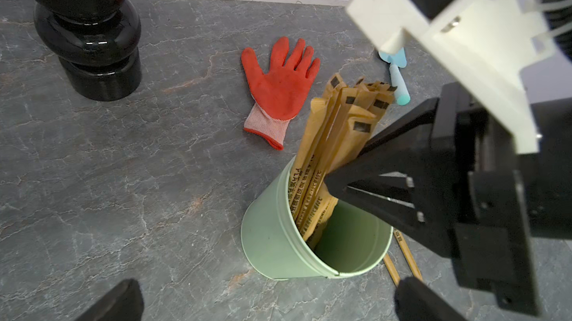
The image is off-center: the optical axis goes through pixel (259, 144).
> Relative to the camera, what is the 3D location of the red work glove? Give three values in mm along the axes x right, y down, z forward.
[28, -90, 450]
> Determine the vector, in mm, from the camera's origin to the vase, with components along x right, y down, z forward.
[-175, -115, 260]
